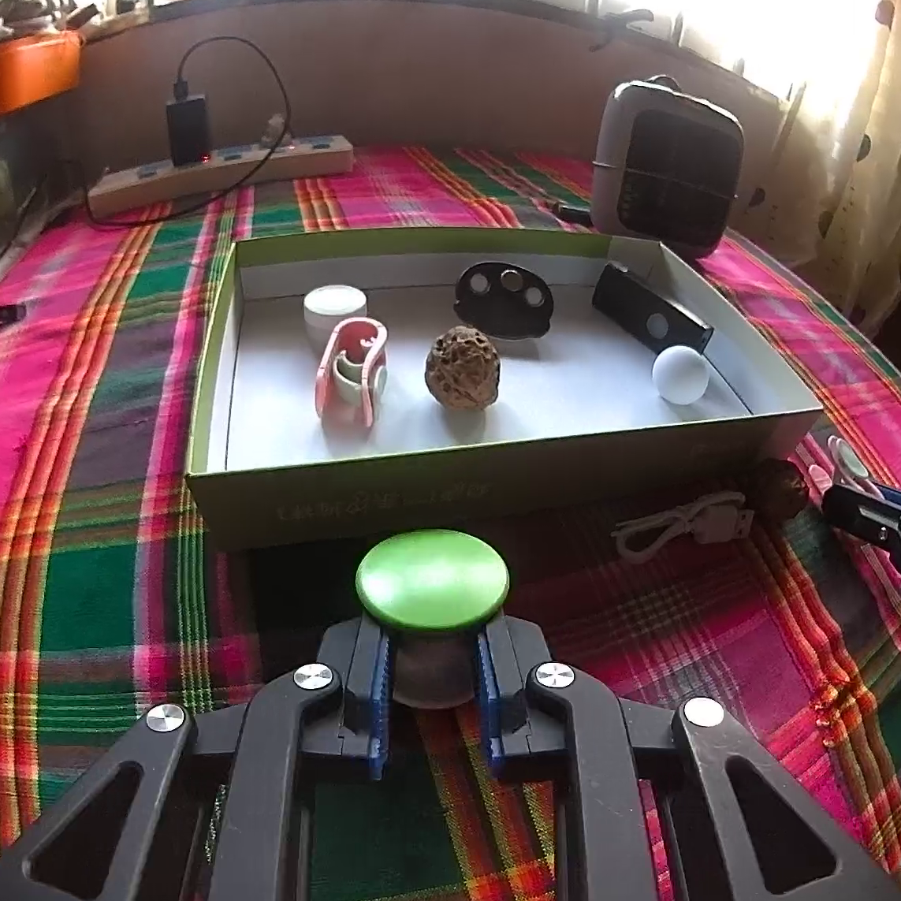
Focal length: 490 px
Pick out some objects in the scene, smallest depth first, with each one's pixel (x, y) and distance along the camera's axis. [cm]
1. brown walnut: [776, 489]; 14.9 cm
2. brown walnut: [463, 366]; 16.6 cm
3. pink plastic clip: [351, 366]; 17.7 cm
4. white ball: [680, 374]; 19.0 cm
5. white round container: [325, 307]; 19.2 cm
6. black oval object: [502, 300]; 21.4 cm
7. power strip: [130, 189]; 32.7 cm

